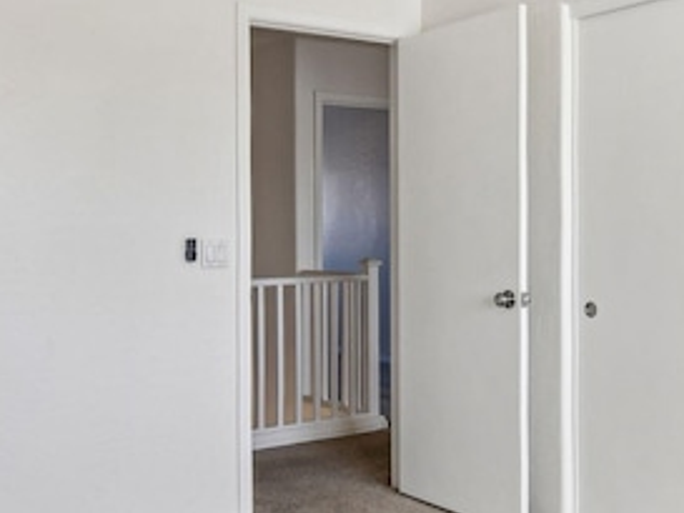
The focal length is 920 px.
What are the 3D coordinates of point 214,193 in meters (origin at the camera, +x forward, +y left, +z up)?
(3.65, 0.50, 0.24)

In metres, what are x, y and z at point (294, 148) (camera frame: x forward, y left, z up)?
(6.39, 0.32, 0.74)

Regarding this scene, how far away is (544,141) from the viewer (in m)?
3.50

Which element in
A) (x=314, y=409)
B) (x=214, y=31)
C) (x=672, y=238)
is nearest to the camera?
(x=672, y=238)

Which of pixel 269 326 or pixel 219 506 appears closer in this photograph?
pixel 219 506

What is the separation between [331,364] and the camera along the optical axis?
17.8 ft

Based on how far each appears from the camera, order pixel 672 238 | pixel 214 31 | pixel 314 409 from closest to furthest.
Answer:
1. pixel 672 238
2. pixel 214 31
3. pixel 314 409

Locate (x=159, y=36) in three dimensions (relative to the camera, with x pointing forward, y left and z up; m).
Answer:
(3.53, 0.69, 0.83)

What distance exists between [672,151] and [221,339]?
1.84 m

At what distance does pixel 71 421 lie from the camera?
335 centimetres

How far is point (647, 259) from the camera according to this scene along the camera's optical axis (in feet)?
10.4

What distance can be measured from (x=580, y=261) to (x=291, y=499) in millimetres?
1669

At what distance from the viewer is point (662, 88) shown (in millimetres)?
3114

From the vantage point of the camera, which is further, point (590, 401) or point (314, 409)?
point (314, 409)

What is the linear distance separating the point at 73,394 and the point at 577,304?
1.89 meters

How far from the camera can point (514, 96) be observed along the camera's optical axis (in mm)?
3486

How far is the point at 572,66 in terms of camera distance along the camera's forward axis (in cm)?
343

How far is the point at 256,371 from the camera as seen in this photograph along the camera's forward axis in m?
5.20

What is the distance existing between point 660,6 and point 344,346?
290 centimetres

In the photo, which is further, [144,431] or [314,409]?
[314,409]

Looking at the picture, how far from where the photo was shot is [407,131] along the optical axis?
13.2ft

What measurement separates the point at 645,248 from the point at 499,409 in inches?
33.6

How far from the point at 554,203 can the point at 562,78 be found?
0.47 m
